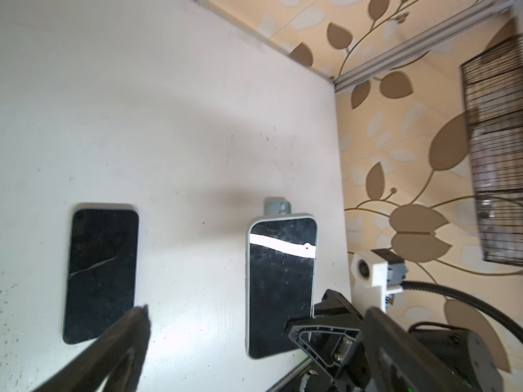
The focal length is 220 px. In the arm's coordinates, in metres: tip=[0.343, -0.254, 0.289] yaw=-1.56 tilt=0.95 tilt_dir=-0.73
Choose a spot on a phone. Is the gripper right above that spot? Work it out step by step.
Phone: at (282, 238)
Spot straight below the gripper: (116, 266)
Gap right in the image ≈ 0.107 m
Gap up in the image ≈ 0.031 m
Image right, in the arm's axes = (cos(yaw), sin(yaw)) = (cos(-1.56), sin(-1.56)) = (0.011, -1.000)
Image up, in the arm's axes = (-sin(yaw), cos(yaw)) = (1.000, 0.011)
Move = gap right × image right + gap up × image up = 0.107 × (0.011, -1.000) + 0.031 × (1.000, 0.011) = (0.032, -0.107) m
Goal = tip + move = (0.343, -0.254) + (0.032, -0.107) = (0.375, -0.361) m
Length of the move = √(0.032² + (-0.107)²) = 0.112 m
Lined up (within 0.02 m)? 0.112 ≥ 0.02, so no
